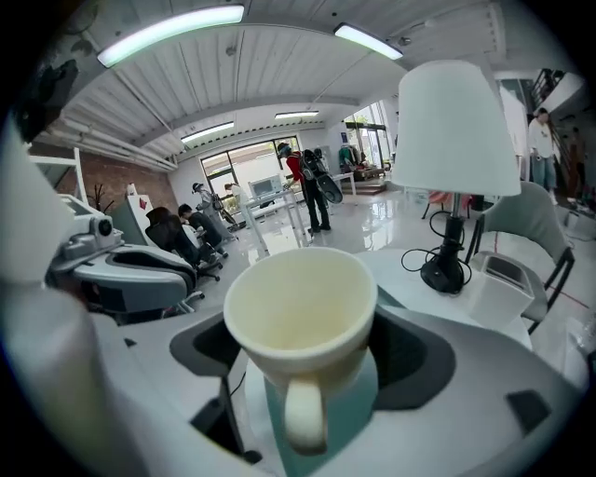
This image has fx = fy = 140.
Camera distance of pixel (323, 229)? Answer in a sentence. I'd estimate 230 cm.
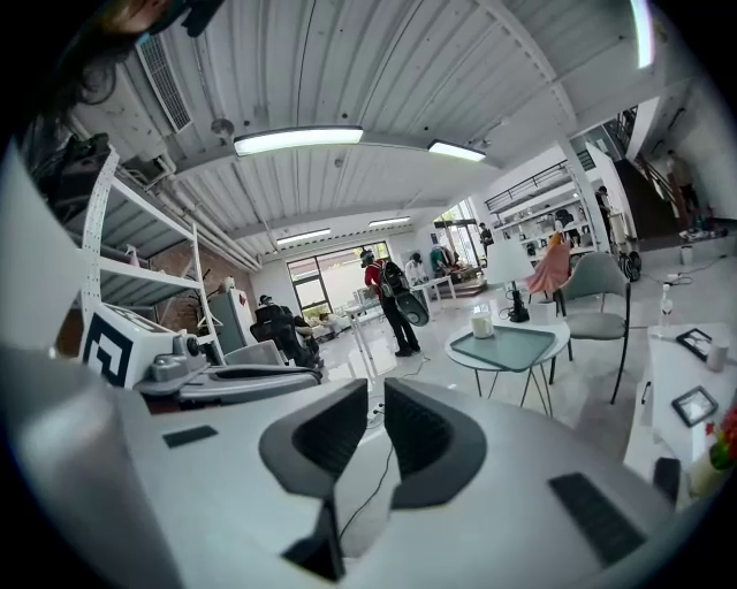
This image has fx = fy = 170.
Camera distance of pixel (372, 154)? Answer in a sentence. I'd estimate 213 cm.
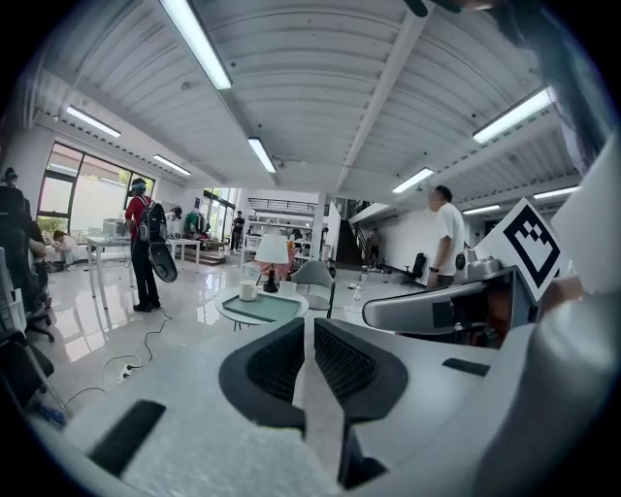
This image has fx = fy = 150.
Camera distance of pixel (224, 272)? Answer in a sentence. I'd estimate 333 cm.
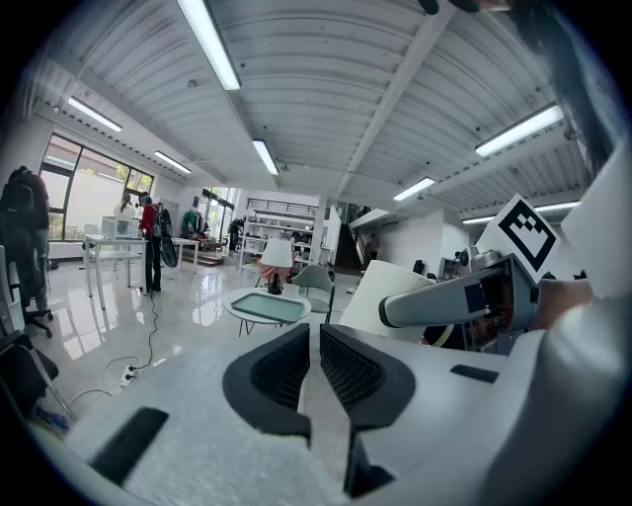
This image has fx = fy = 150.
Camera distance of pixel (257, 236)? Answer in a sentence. I'd estimate 394 cm.
